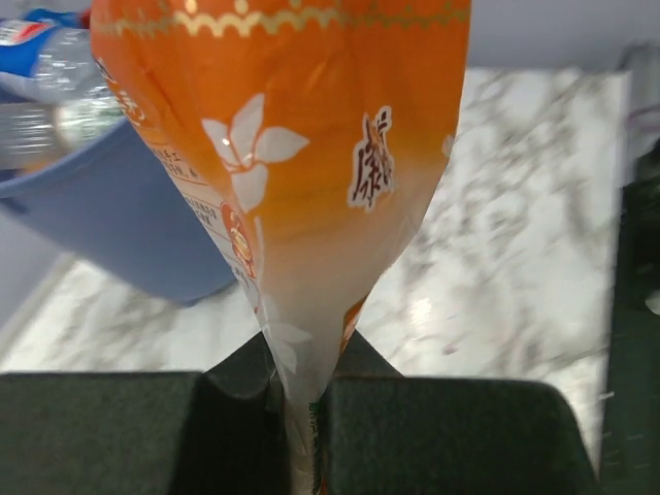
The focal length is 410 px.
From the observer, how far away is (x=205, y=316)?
513mm

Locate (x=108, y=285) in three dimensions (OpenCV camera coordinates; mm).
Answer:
(-322, 47, 576)

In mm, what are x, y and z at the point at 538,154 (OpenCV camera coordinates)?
(269, -129, 525)

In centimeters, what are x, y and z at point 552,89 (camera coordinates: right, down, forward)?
(31.5, -23.5, 57.6)

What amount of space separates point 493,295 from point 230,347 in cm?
30.9

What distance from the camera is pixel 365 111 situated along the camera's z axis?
0.058 meters

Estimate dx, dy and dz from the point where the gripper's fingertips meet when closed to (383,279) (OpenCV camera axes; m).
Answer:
(0.066, 0.014, 0.335)

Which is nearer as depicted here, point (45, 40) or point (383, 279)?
point (45, 40)

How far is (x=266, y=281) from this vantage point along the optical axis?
0.219 ft

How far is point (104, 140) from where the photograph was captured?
0.284m

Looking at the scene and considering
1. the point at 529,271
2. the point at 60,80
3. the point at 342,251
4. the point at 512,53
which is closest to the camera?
the point at 342,251

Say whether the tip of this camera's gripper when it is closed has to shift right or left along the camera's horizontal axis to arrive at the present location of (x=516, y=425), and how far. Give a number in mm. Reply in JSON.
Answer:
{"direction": "right", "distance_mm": 21}

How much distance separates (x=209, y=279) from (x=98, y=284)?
0.221 m

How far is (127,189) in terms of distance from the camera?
32.5cm

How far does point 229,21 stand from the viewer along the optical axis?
4.7 cm

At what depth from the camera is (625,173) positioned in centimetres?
48.2

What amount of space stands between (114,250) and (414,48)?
0.388 meters

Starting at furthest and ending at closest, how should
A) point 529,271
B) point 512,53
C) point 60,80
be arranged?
point 512,53 → point 529,271 → point 60,80

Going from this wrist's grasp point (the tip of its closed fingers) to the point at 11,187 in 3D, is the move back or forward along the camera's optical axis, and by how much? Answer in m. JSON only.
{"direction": "forward", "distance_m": 0.131}

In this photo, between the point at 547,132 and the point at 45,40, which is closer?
the point at 45,40

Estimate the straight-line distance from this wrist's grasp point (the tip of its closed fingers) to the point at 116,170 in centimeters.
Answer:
23.8

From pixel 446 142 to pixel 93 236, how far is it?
1.198 ft

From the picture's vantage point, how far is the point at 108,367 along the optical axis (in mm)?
506

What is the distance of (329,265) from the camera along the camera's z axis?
0.223 ft

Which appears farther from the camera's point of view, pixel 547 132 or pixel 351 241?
pixel 547 132

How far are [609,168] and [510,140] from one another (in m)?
0.123

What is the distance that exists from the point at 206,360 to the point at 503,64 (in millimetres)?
628
